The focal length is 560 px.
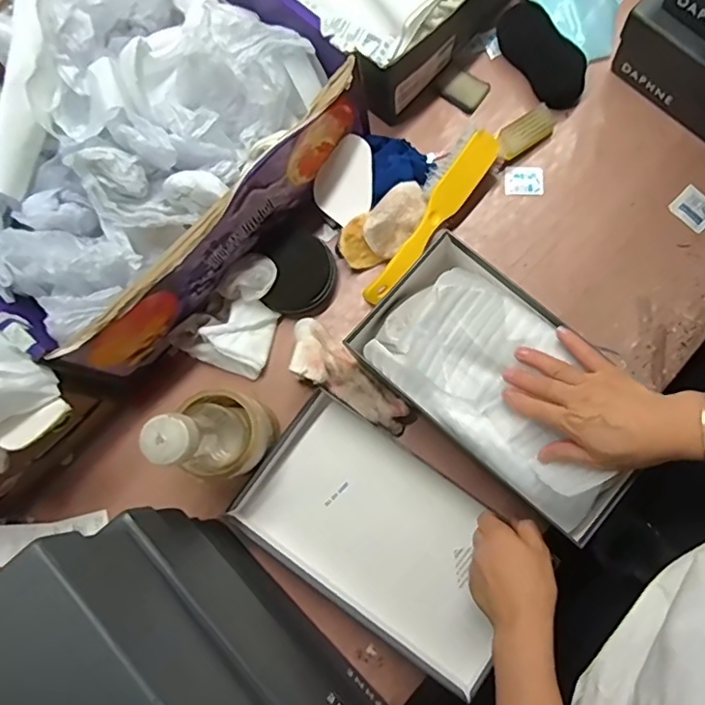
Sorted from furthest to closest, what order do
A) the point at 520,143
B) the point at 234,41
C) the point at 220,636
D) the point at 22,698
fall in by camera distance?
1. the point at 520,143
2. the point at 234,41
3. the point at 220,636
4. the point at 22,698

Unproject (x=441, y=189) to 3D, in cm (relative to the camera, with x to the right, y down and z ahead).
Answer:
(10.4, -18.0, 61.7)

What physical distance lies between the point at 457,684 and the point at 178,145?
1.953 ft

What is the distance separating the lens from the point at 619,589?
403mm

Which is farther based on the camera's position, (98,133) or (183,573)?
(98,133)

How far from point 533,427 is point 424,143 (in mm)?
379

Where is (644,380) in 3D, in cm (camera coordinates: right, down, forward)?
(32.7, 3.2, 57.7)

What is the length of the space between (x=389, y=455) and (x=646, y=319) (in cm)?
32.5

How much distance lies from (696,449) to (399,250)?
36.2cm

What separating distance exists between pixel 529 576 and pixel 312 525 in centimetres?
23.8

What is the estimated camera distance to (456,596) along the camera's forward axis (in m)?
0.56

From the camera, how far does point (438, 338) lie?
21.44 inches

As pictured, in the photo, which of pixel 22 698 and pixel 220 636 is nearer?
pixel 22 698

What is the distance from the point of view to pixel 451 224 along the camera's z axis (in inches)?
24.67

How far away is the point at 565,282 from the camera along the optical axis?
615mm

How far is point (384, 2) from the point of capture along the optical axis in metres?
0.68

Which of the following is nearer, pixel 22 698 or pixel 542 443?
pixel 22 698

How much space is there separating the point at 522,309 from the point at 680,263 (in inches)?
8.90

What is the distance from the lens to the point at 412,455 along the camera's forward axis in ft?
1.96

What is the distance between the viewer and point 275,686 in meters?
0.42

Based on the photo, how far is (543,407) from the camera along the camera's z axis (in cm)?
48.5

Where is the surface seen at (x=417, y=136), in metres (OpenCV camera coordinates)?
(0.085, -0.261, 0.681)

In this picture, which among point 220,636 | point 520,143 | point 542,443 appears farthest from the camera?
point 520,143
